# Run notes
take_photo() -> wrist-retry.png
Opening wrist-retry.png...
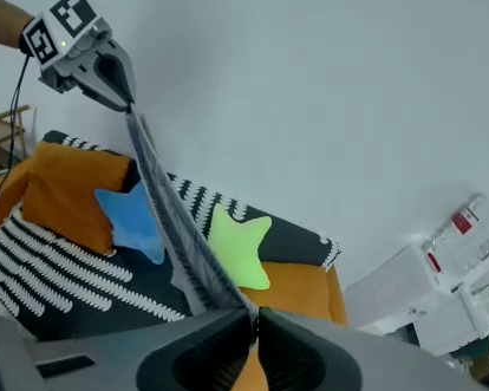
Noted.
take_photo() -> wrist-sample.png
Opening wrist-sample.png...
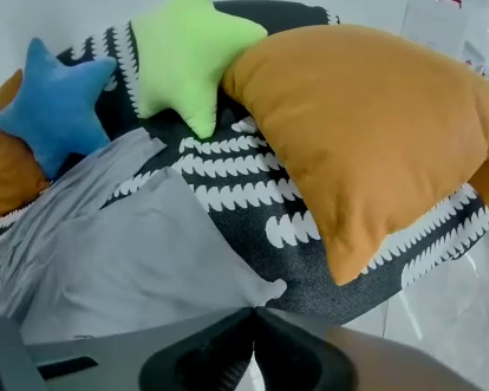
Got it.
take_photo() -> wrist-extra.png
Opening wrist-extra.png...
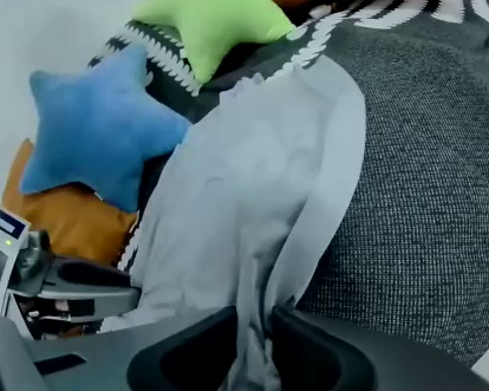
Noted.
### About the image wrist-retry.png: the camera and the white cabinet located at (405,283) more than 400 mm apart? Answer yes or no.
yes

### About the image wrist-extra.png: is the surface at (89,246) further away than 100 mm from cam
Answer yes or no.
yes

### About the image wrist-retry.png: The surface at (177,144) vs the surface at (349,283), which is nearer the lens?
The surface at (177,144) is closer to the camera.

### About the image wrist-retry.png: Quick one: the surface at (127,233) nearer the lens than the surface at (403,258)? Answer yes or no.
yes

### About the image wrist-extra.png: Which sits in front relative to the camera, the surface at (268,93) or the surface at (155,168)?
It's the surface at (268,93).

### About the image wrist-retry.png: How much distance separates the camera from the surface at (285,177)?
Depth: 719 mm.

